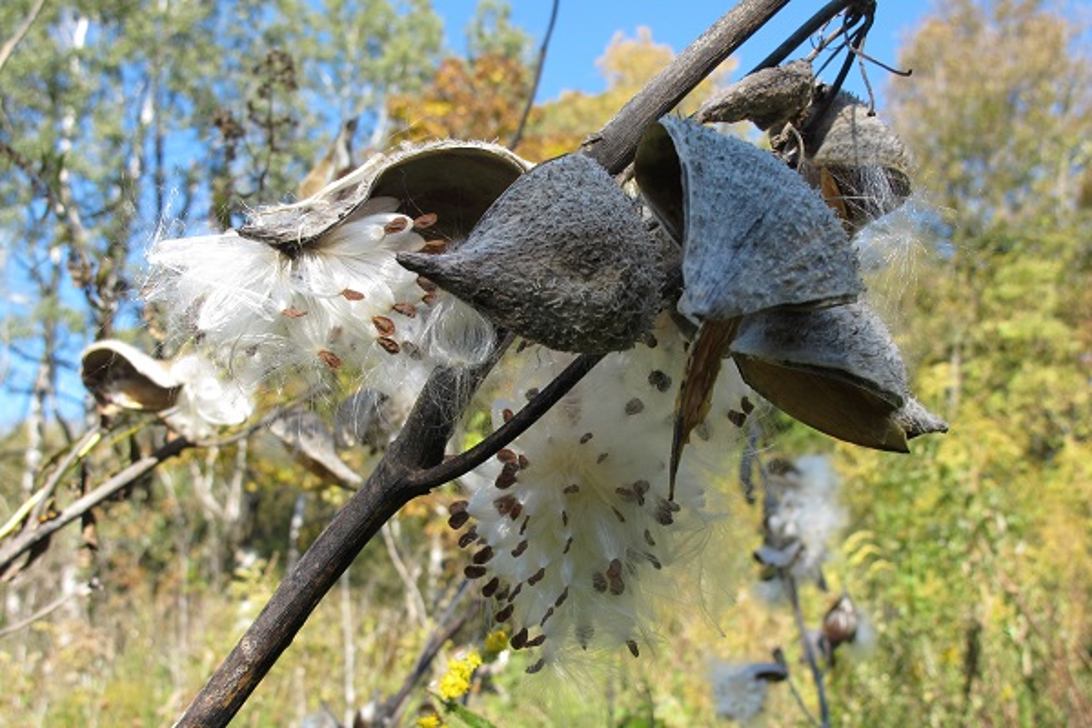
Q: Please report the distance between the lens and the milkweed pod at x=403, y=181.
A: Around 42 cm.
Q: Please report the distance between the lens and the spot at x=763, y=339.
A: Around 37 cm.
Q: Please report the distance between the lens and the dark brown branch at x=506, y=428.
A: Around 40 cm.
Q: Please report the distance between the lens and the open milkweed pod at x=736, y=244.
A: Around 35 cm.
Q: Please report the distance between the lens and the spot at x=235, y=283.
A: Around 43 cm.
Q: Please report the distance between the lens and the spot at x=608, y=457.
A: Around 48 cm.
